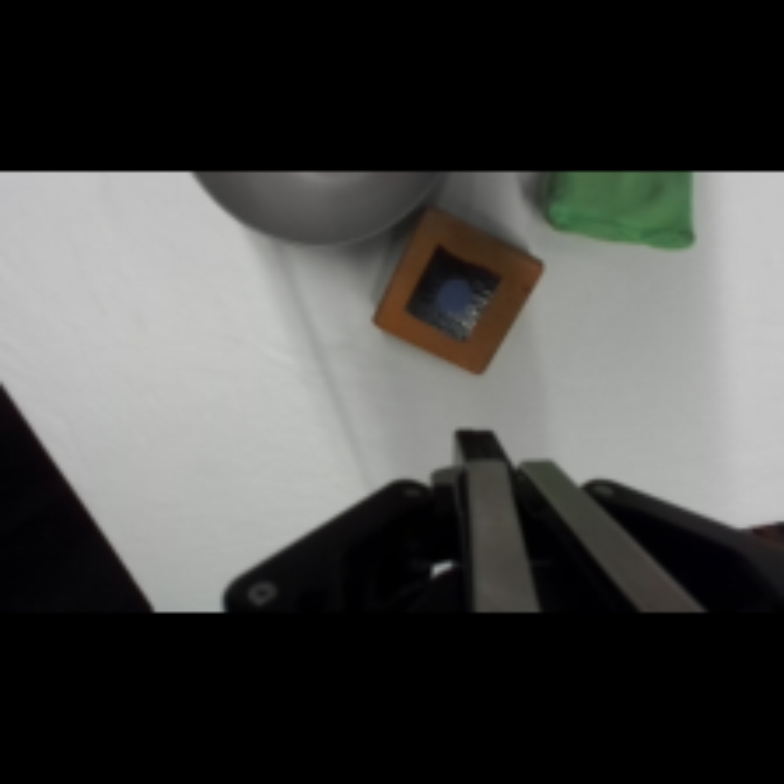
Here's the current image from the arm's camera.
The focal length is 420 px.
(1) Say the depth of the grey bowl at x=309, y=208. Give it in m. Return JSON.
Solution: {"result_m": 0.299}
(2) how wide the small orange-brown square block at x=460, y=288 is in m? Return JSON.
Solution: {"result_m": 0.088}
(3) How far is the small orange-brown square block at x=460, y=288 to the grey bowl at x=309, y=208 in m? Return JSON.
Solution: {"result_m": 0.120}
(4) What depth would a depth sensor at the camera report for the small orange-brown square block at x=460, y=288 in m? Return JSON.
Solution: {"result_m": 0.293}
